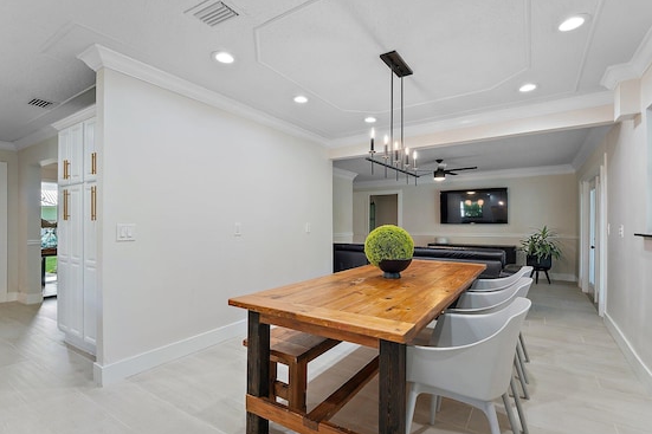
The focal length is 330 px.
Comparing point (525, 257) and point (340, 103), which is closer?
point (340, 103)

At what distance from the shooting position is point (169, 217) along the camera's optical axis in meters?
2.88

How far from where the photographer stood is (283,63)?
261cm

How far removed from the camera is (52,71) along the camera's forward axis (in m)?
2.82

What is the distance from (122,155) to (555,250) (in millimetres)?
7430

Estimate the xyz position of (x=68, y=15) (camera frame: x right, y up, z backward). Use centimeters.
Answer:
(-155, 121, -205)

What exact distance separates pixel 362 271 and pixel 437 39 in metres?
1.80

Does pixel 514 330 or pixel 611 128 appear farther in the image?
pixel 611 128

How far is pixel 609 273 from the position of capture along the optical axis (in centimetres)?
358

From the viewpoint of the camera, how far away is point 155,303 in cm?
278

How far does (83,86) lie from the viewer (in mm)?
3174

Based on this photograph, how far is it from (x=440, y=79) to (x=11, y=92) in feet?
13.3

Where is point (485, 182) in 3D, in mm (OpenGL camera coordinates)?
(3820, 815, -7609)

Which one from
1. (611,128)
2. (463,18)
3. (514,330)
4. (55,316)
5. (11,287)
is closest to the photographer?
(514,330)

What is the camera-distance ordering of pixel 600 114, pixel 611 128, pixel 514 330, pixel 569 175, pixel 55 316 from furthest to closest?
1. pixel 569 175
2. pixel 55 316
3. pixel 611 128
4. pixel 600 114
5. pixel 514 330

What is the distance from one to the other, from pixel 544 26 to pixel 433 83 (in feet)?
3.17

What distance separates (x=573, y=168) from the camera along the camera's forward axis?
6.58 meters

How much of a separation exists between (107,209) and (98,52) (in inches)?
43.9

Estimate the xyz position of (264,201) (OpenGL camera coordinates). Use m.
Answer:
(-0.70, 0.18, -3.80)

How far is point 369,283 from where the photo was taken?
216cm

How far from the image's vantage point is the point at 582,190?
18.9 feet

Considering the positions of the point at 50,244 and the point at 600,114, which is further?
the point at 50,244

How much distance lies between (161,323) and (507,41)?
3.45 m
